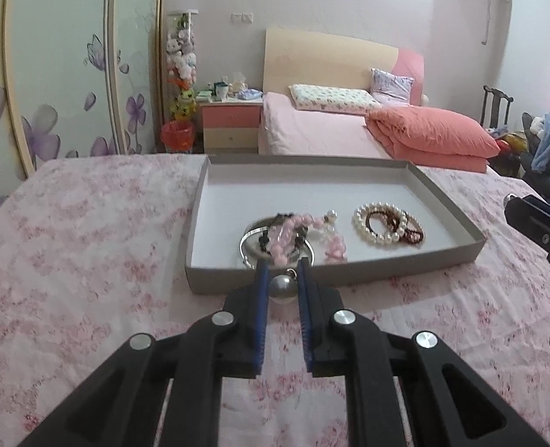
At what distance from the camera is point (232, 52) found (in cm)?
183.2

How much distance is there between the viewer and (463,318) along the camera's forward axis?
0.203 metres

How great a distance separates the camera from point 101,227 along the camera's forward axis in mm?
274

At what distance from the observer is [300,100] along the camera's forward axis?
5.563 ft

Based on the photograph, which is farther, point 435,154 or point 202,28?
point 202,28

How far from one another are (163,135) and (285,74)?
1.072 meters

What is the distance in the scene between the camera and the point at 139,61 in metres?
1.431

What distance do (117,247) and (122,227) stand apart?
0.116ft

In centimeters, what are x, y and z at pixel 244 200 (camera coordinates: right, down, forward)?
(-3.8, -2.8, 33.5)

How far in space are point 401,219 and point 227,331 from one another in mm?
279

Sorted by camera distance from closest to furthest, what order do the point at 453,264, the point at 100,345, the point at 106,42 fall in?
the point at 100,345, the point at 453,264, the point at 106,42

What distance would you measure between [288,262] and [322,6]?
2.284m

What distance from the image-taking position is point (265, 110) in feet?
5.693

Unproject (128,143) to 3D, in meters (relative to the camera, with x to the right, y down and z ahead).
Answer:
(-0.939, -0.491, 1.480)

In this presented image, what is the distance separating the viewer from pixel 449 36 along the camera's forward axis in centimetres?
174.4

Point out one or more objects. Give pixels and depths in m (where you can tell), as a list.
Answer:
- pink bead bracelet (291, 229)
- pink-and-beige nightstand (232, 124): 1.886 m
- silver bangle (250, 242)
- shallow grey cardboard tray (424, 178): 0.365 m
- dark red bead bracelet (413, 229)
- large silver pearl bead (283, 288): 0.123 m

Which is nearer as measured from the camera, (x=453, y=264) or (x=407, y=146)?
(x=453, y=264)

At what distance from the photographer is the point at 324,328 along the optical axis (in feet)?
0.254
